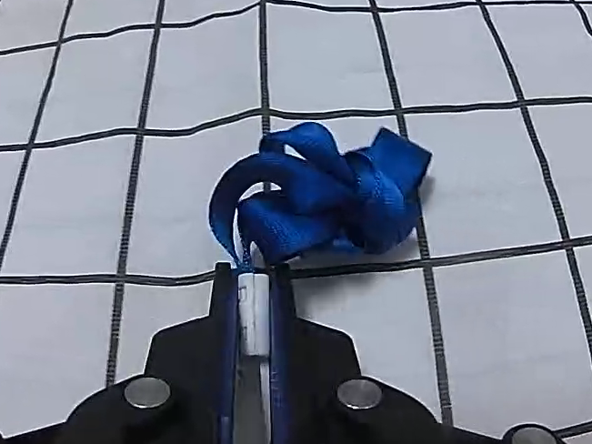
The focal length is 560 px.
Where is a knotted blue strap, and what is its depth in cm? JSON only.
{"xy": [353, 202], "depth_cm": 11.9}
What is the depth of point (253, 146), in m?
0.155
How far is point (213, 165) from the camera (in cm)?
15.4
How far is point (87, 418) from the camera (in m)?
0.070
